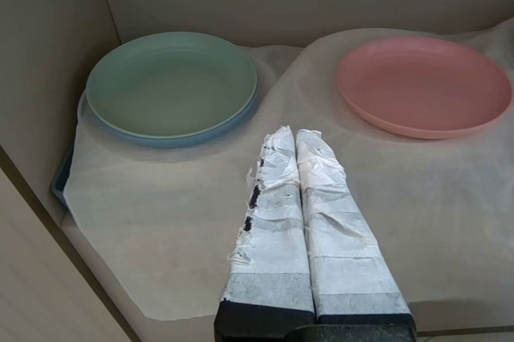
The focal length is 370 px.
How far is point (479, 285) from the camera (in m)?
0.48
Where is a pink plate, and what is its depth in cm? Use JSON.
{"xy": [424, 84], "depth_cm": 47.1}
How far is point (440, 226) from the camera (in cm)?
42.3
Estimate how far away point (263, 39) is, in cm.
63.5
